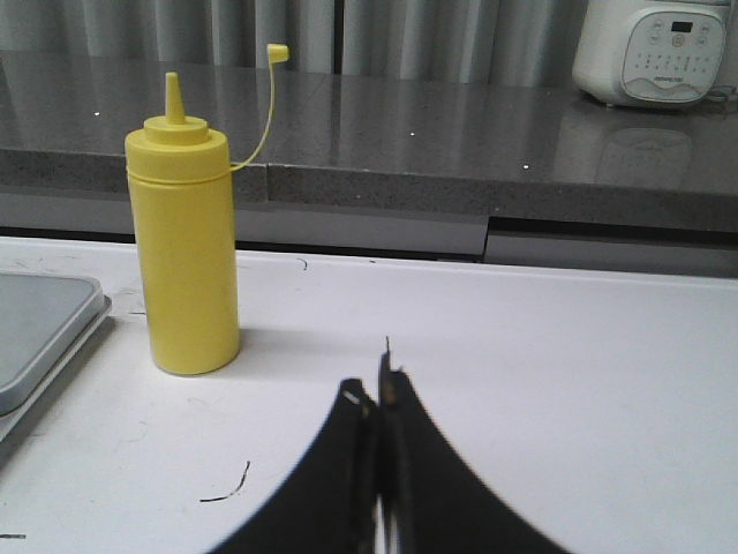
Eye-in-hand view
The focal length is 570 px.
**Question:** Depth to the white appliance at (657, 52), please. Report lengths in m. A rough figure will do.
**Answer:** 0.86 m.

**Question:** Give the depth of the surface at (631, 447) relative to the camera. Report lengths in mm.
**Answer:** 364 mm.

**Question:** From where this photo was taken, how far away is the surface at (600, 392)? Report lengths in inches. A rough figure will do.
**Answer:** 16 in.

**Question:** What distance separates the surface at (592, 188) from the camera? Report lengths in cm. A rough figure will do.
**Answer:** 54 cm.

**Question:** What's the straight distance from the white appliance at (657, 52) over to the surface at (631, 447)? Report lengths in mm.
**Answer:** 708 mm.

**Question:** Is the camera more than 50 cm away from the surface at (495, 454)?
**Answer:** No.

